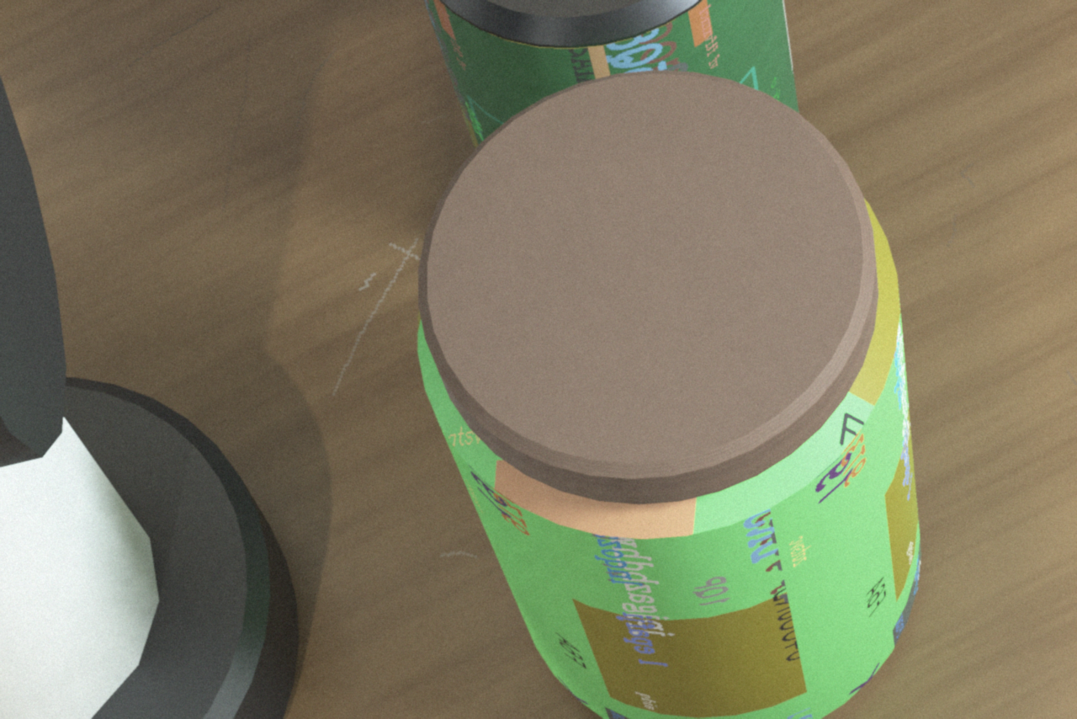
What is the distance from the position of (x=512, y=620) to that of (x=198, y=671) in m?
0.073

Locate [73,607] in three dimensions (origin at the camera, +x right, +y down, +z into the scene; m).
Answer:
(-0.091, 0.048, 0.561)

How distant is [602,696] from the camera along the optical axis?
590 mm

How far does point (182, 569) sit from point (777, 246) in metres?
0.170

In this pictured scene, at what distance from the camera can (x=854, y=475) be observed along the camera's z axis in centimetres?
51.3

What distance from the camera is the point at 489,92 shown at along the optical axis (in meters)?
0.593

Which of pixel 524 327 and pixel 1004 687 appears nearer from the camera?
pixel 524 327

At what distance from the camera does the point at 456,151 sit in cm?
68.0

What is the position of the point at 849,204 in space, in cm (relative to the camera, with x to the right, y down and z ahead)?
(5.4, -2.7, 49.8)

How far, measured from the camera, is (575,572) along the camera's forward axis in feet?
1.713

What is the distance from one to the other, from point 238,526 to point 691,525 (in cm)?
14.2

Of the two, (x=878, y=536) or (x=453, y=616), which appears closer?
(x=878, y=536)

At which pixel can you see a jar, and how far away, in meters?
[678, 396], 0.487 meters

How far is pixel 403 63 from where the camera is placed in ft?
2.274

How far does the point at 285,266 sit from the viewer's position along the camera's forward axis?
673 millimetres

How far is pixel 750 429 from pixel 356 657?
172 millimetres

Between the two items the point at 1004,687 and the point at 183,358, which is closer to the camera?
the point at 1004,687

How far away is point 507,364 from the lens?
49.5cm
